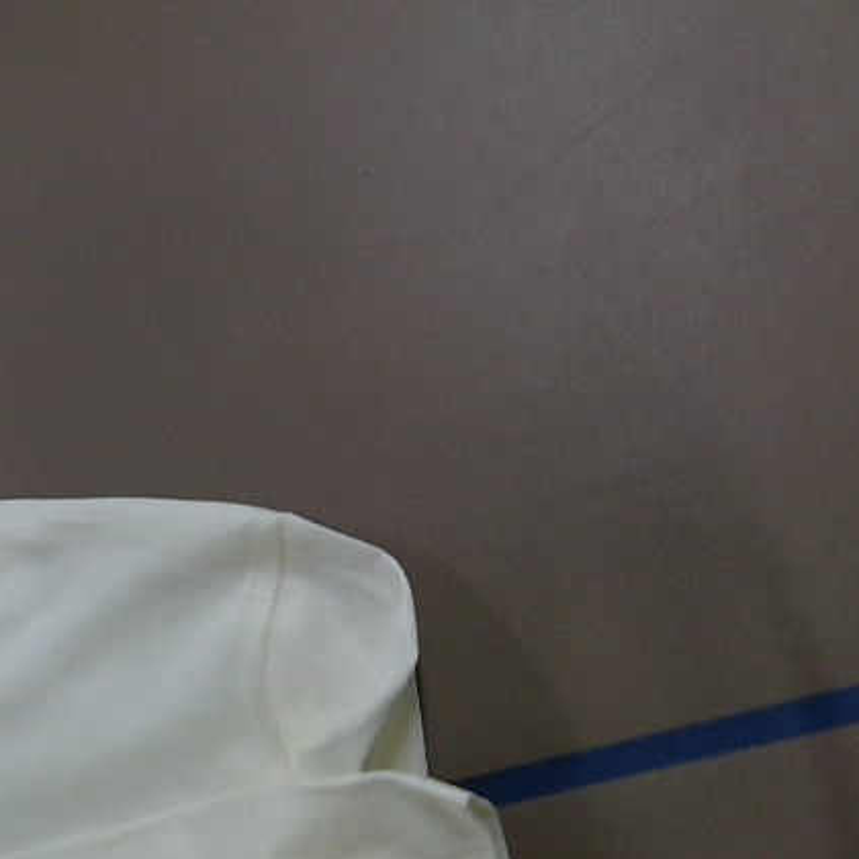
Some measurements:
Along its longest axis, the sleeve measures 73 mm.
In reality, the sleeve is 48 mm wide.
